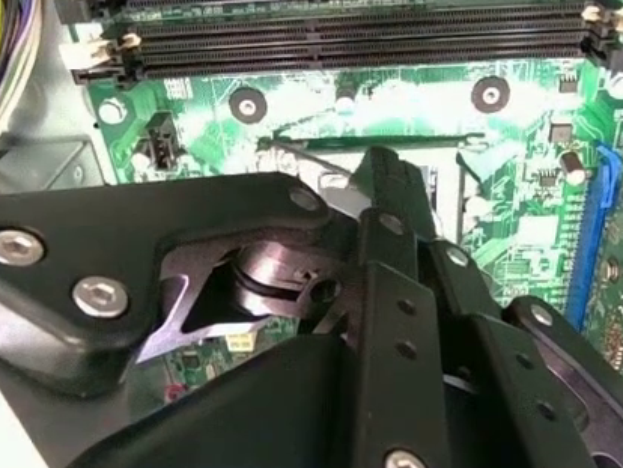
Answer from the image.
Q: Say the depth of the point at x=241, y=15. (in cm)
A: 17.2
Q: between the point at x=563, y=325 and the point at x=495, y=215 which is further from camera
A: point at x=495, y=215
Q: I'm trying to figure out if the point at x=273, y=121 or the point at x=24, y=449 is closer to the camera. Which?
A: point at x=24, y=449
Q: is the point at x=592, y=116 closer than 30 cm to the camera
(yes/no)
A: yes
Q: Let me know the depth of the point at x=485, y=250. (in cm)
A: 21.4
Q: If you measured straight from the point at x=485, y=250 to the point at x=241, y=15 with a ruler, what would you get, in cm?
A: 11.6
